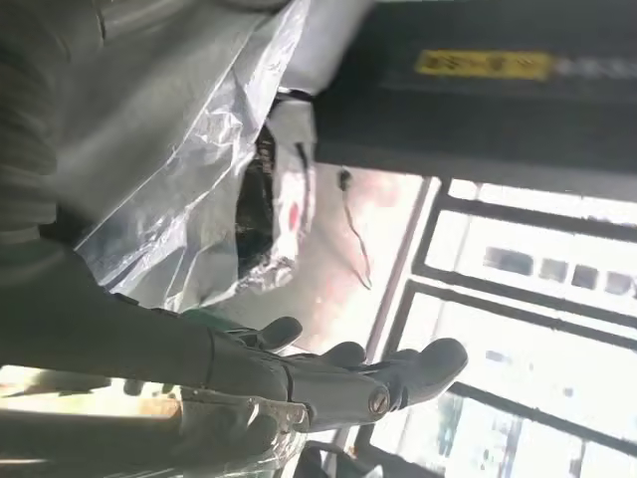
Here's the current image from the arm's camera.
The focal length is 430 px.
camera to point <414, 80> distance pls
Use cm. Close to 31.2 cm.
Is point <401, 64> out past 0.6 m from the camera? No
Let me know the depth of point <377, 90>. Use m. Its depth is about 0.323 m.
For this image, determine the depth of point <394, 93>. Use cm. The depth is 31.5 cm.
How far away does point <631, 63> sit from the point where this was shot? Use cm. Depth: 25.4 cm.
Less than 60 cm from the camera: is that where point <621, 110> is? Yes
